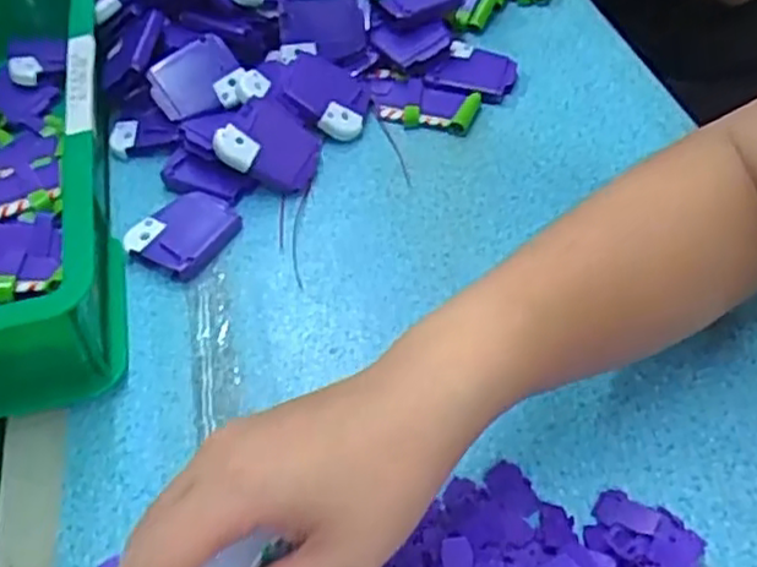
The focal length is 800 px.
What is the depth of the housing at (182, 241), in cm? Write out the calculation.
Endpoints: (216, 197), (149, 265)
Real span: about 5.9 cm
Span in pixels = sqrt((216 - 149)^2 + (265 - 197)^2) = 95 px
Distance = focal length * real span / span in pixels = 800 * 5.9 / 95 = 49.7 cm
